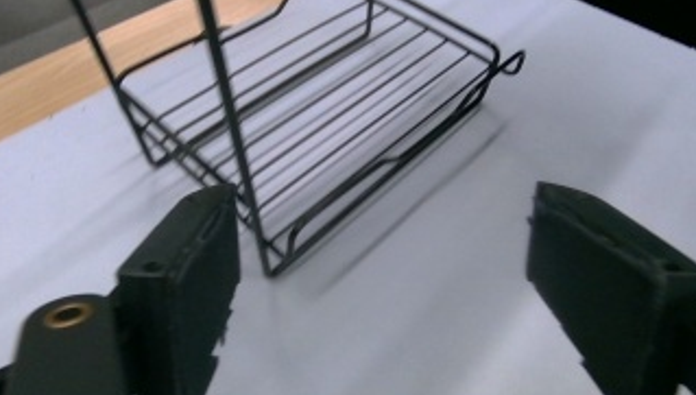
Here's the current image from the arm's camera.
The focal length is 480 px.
What is the distance between the camera and the rack located at [330, 112]?
=> 32.1 cm
distance camera the point at [116, 315]
=> 6.8 cm
Of the point at [204, 147] and the point at [553, 326], which is a longer way from the camera?
=> the point at [204, 147]
Find the depth of the point at [208, 289].
=> 8.1 cm
